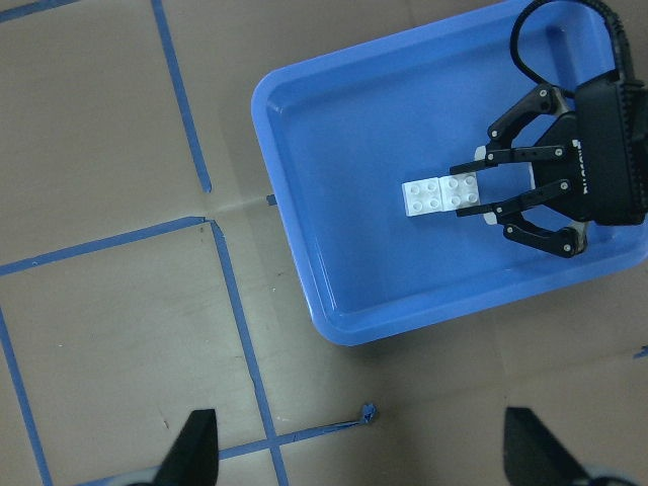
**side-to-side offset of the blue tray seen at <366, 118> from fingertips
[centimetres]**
2.4 centimetres to the right

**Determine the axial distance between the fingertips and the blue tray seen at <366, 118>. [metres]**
~0.318 metres

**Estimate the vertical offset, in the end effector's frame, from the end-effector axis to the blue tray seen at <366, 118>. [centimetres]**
14.6 centimetres up

